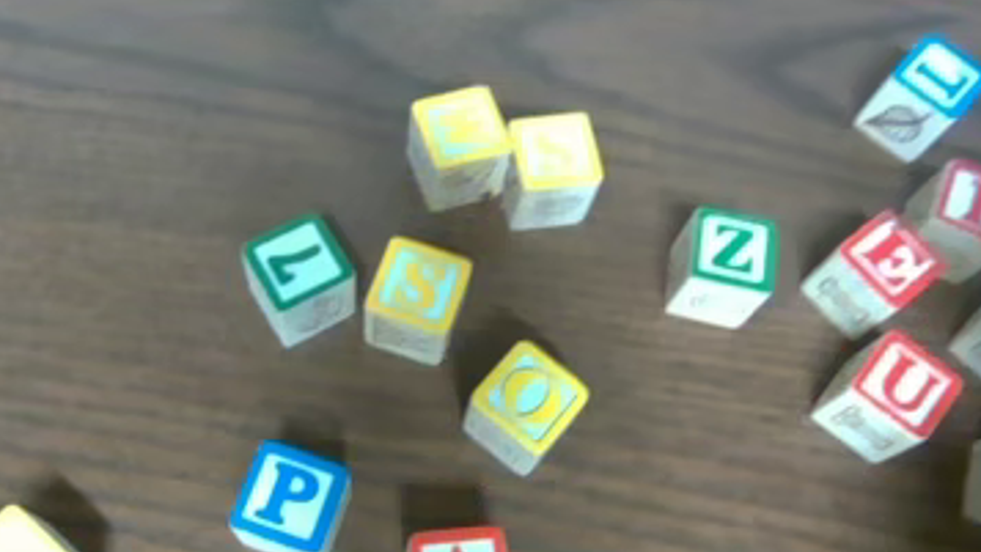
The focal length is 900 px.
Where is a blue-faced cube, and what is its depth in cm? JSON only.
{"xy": [287, 514], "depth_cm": 27.7}
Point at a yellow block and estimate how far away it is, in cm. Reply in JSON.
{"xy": [556, 157], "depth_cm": 32.3}
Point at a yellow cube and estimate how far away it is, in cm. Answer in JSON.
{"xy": [410, 300], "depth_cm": 30.2}
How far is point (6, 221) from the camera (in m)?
0.34
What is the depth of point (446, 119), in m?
0.33
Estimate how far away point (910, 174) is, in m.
0.37
